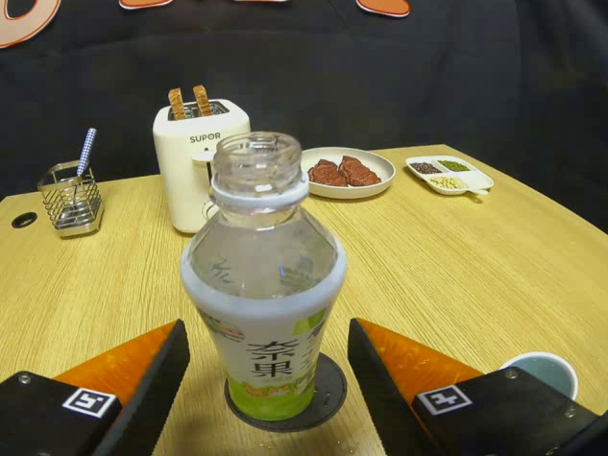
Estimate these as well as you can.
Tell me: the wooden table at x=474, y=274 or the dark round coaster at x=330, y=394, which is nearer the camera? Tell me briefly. The dark round coaster, by the look of it.
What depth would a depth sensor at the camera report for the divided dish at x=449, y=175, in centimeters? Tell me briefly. Looks like 54.8 cm.
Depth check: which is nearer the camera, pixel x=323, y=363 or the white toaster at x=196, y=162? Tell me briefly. Pixel x=323, y=363, by the look of it.
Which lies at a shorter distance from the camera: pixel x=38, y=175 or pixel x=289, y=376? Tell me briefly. Closer: pixel x=289, y=376
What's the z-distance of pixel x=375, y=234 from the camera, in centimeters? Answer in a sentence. That's 40.7 cm.
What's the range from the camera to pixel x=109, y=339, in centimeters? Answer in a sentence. That's 24.3 cm.
